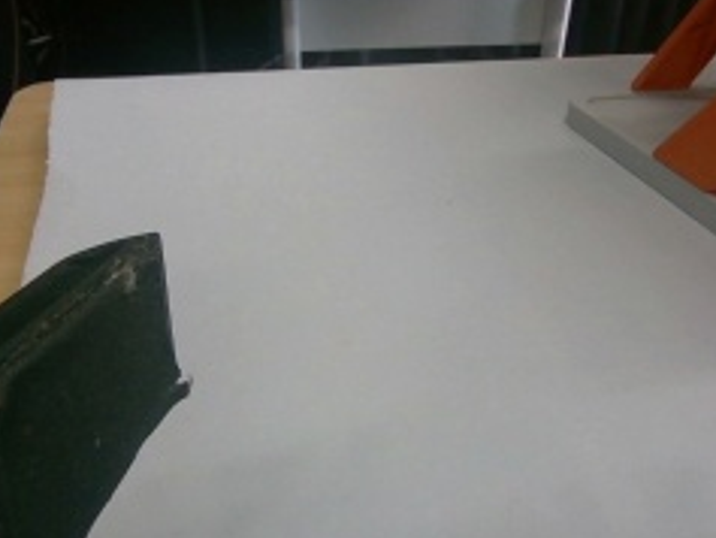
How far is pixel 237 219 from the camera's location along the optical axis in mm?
259

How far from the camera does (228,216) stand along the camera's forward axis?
0.260m

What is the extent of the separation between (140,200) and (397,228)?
0.104 meters

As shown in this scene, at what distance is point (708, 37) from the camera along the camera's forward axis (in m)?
0.343

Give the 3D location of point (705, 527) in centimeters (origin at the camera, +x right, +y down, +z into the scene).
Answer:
(7.9, 5.9, 14.4)

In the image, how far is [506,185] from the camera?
0.283 m

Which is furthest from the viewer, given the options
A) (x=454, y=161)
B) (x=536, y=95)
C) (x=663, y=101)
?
(x=536, y=95)

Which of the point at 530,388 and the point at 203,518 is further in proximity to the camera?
the point at 530,388

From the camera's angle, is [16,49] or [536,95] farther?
[16,49]

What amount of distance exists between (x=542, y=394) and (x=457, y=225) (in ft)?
0.304

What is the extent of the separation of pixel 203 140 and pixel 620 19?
81.87 inches

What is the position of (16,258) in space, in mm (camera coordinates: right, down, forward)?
(-132, -4, 268)

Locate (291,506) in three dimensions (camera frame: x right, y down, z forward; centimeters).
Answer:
(-1.5, 5.3, 15.2)

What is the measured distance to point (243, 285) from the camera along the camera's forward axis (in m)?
0.223

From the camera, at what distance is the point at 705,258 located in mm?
235

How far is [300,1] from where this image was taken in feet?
5.213

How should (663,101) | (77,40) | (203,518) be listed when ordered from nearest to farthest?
(203,518) → (663,101) → (77,40)

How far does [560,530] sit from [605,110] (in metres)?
0.250

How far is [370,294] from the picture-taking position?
0.218 metres

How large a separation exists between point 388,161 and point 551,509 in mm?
188

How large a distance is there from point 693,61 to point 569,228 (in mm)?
179

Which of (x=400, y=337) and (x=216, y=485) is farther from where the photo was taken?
(x=400, y=337)

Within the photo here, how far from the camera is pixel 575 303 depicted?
213mm
